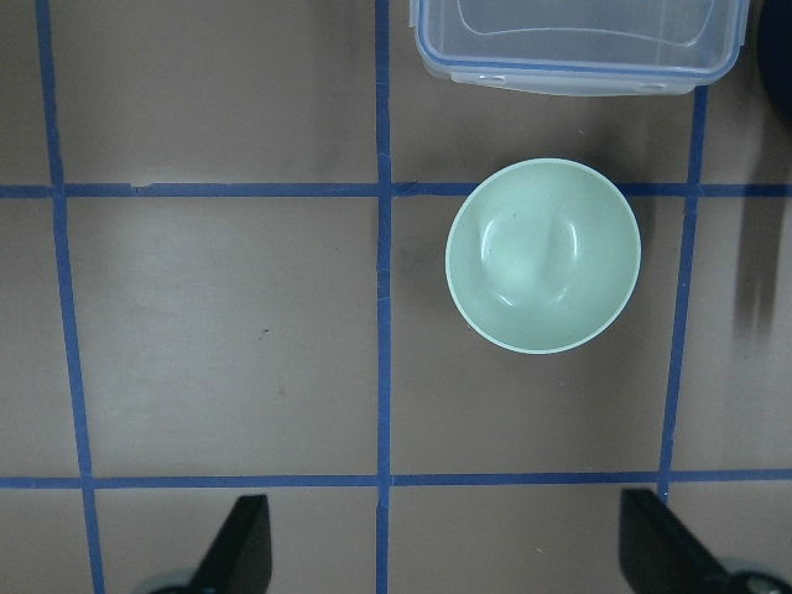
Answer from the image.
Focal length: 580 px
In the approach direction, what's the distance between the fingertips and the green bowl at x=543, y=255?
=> approx. 29.3 centimeters
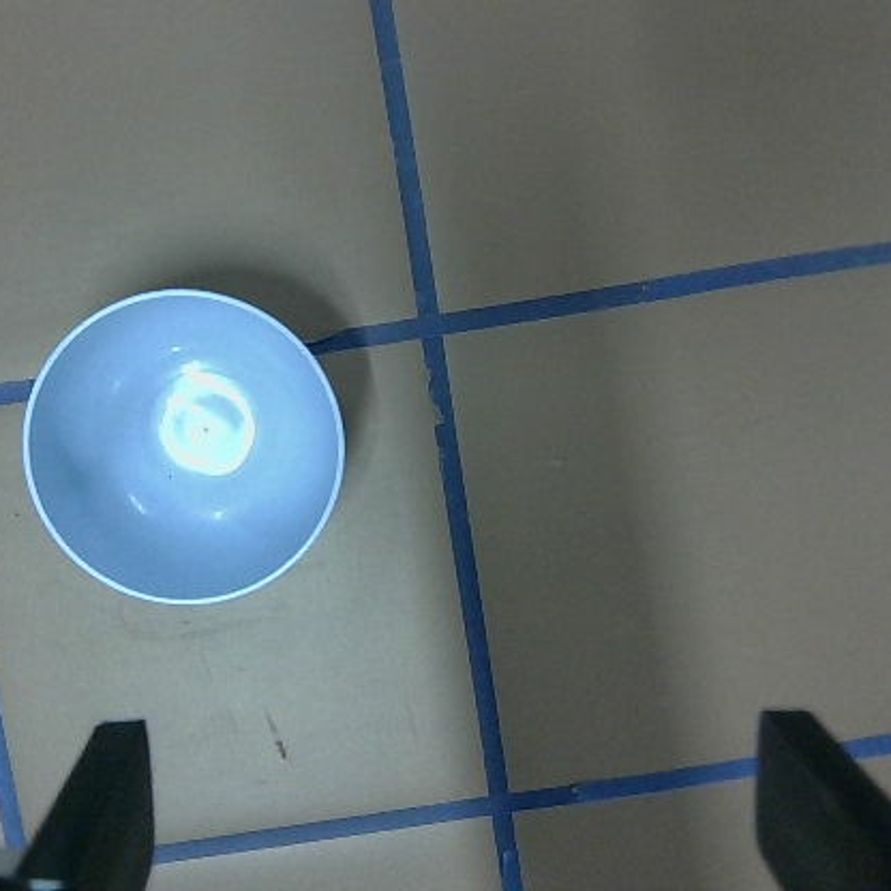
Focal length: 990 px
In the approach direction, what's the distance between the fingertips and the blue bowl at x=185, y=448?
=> approx. 31.6 centimeters
